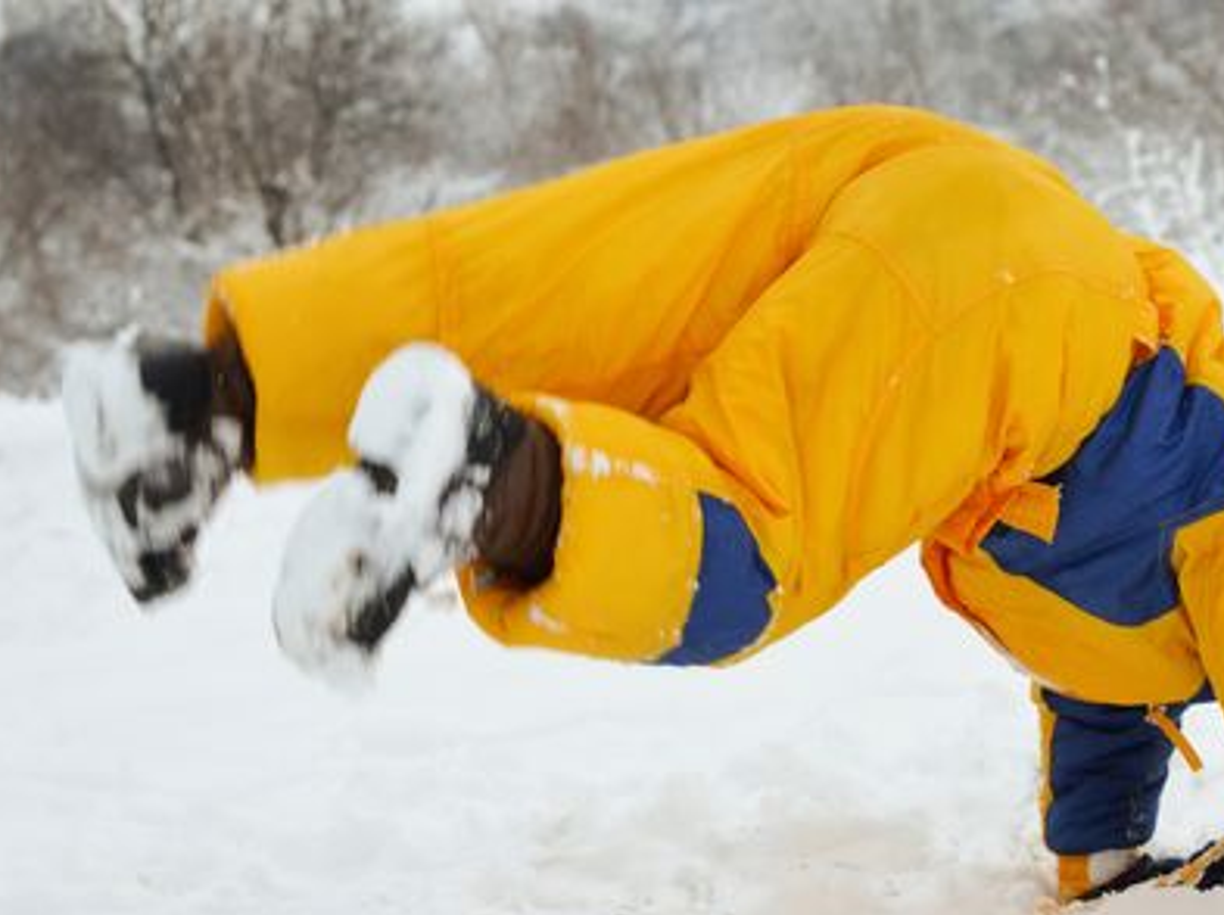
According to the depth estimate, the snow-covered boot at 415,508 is 1.63m from the camera.
